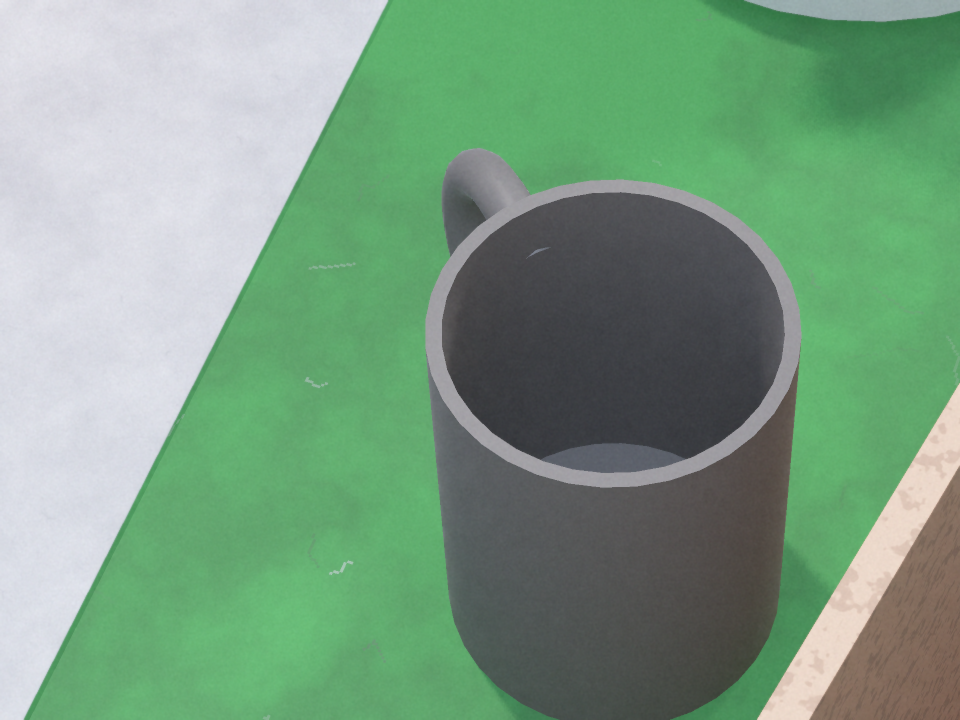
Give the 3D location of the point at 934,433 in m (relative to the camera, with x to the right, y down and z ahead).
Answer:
(0.066, 0.011, 0.436)

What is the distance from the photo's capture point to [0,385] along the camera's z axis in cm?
170.8

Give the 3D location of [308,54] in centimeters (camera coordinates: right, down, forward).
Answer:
(-10.5, -18.6, 183.9)

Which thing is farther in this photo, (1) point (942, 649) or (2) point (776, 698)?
(1) point (942, 649)

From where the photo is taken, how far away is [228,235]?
1763mm

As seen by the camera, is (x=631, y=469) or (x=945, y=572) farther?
(x=631, y=469)

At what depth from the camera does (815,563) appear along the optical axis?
0.621 meters

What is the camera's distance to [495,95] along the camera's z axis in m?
0.695

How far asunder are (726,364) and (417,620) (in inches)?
3.32

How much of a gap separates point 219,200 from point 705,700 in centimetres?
120.3

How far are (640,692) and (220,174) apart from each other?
122.6cm

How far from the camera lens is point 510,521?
548mm

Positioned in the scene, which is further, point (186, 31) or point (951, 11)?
point (186, 31)

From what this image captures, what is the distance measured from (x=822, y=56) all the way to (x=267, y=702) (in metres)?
0.206

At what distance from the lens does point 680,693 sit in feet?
1.951

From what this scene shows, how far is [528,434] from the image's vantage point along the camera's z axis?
62.3 centimetres

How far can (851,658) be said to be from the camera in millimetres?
421
